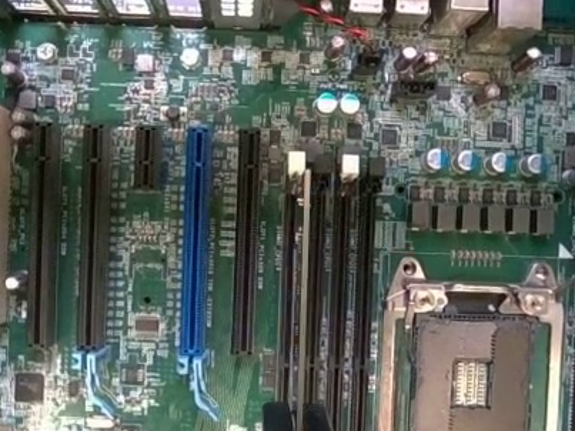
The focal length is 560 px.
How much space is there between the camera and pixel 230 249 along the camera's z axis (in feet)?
0.754

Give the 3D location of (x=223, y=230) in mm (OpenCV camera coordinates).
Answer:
(-26, 6, 230)

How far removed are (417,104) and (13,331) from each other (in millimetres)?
191

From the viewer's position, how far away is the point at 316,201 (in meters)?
0.229

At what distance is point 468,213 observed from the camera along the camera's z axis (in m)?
0.233

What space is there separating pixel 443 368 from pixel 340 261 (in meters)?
0.062

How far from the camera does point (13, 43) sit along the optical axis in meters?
0.226

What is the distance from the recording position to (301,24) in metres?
0.237

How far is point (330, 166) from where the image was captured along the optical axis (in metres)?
0.215

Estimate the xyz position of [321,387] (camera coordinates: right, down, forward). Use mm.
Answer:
(14, 70, 227)

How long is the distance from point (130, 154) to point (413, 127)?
11.7 cm

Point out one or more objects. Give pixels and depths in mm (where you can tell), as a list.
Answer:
- ram [304, 287]
- empty processor socket [467, 380]: 234 mm

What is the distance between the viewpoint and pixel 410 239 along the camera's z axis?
9.28 inches

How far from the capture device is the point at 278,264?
0.230 metres

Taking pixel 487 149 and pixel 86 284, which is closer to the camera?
pixel 86 284

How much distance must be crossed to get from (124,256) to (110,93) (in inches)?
2.63
